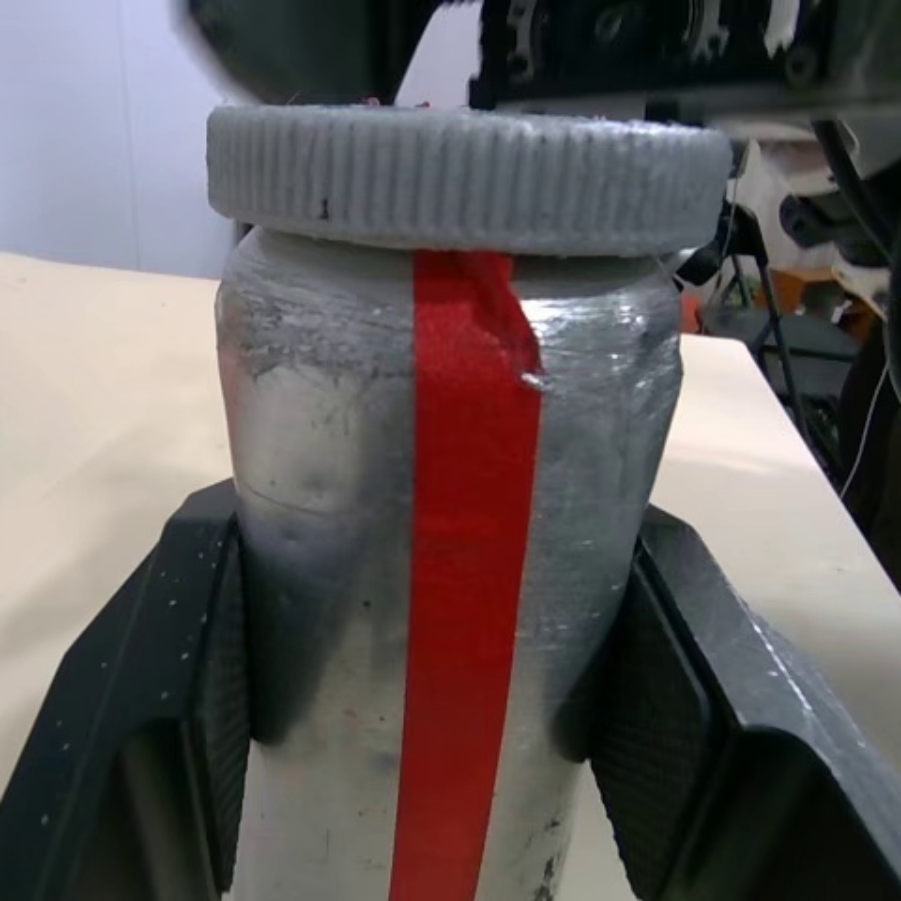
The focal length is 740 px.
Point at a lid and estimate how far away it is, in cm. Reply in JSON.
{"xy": [464, 177], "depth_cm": 5.7}
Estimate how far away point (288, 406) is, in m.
0.063
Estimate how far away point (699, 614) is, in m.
0.065
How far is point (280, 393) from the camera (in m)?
0.063
